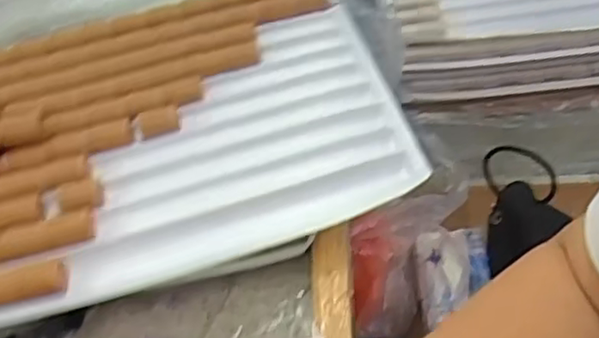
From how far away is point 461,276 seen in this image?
789 millimetres

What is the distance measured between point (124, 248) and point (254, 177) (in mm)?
113

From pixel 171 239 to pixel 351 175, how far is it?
14.5 cm

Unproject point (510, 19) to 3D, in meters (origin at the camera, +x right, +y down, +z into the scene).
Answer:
(0.266, -0.189, 0.853)

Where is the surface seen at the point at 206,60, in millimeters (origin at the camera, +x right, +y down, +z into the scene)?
(-85, -99, 611)

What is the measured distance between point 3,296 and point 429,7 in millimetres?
637

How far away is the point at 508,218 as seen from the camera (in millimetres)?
714

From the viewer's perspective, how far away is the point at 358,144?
1.733 ft

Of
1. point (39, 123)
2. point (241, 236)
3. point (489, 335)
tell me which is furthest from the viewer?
point (39, 123)

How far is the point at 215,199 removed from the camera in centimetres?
51.4

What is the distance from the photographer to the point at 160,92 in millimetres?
588

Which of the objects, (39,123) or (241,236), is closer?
(241,236)

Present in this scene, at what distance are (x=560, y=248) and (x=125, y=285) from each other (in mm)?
302

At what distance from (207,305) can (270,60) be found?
22.9cm

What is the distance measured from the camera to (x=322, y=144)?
53.7cm

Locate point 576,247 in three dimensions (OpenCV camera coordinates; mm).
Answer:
(165, 47, 400)

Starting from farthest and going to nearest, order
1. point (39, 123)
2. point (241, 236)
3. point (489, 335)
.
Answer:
point (39, 123), point (241, 236), point (489, 335)

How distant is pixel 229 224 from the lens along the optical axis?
50.3 cm

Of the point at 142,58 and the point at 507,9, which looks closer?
the point at 142,58

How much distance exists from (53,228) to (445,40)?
546mm

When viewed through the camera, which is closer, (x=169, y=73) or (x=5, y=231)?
(x=5, y=231)

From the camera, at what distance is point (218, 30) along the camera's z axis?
633 millimetres

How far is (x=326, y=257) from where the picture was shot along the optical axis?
1.689ft
